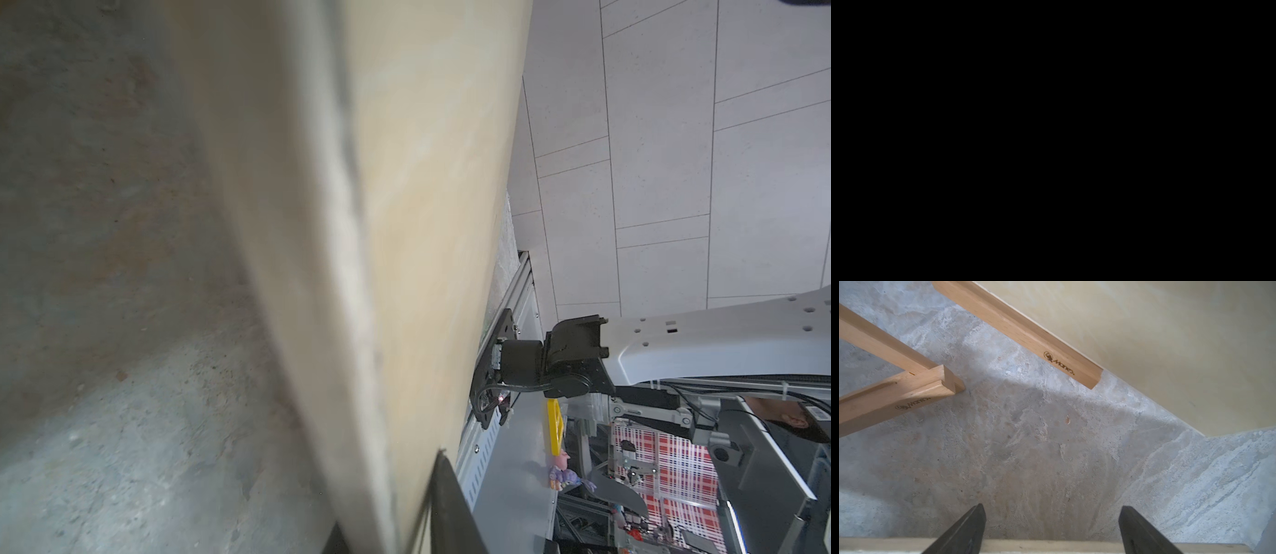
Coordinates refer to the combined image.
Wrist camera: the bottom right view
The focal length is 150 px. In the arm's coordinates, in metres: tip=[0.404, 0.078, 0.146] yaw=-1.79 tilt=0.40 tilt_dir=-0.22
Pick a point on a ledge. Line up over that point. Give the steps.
Ledge: pixel (1028, 335)
Spot straight below the gripper: (1052, 454)
Error right in the image ~ -0.025 m
Error up in the image ~ 0.131 m
Image right, in the arm's axes = (cos(yaw), sin(yaw)) = (cos(-1.79), sin(-1.79)) = (-0.217, -0.976)
Image up, in the arm's axes = (-sin(yaw), cos(yaw)) = (0.976, -0.217)
Move = error right * image right + error up * image up = -0.025 * (-0.217, -0.976) + 0.131 * (0.976, -0.217) = (0.133, -0.004) m
Target = tip + move = (0.404, 0.078) + (0.133, -0.004) = (0.537, 0.074) m
Distance to move = sqrt(0.133**2 + (-0.004)**2) = 0.133 m
Lined up before moving (within 0.02 m)? 0.133 >= 0.02, so no
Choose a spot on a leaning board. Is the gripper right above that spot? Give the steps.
Leaning board: pixel (1170, 339)
Spot straight below the gripper: (1052, 454)
Error right in the image ~ 0.082 m
Error up in the image ~ 0.105 m
Image right, in the arm's axes = (cos(yaw), sin(yaw)) = (cos(-1.79), sin(-1.79)) = (-0.217, -0.976)
Image up, in the arm's axes = (-sin(yaw), cos(yaw)) = (0.976, -0.217)
Move = error right * image right + error up * image up = 0.082 * (-0.217, -0.976) + 0.105 * (0.976, -0.217) = (0.085, -0.103) m
Target = tip + move = (0.404, 0.078) + (0.085, -0.103) = (0.489, -0.025) m
Distance to move = sqrt(0.085**2 + (-0.103)**2) = 0.134 m
Lined up (within 0.02 m)? 0.134 >= 0.02, so no
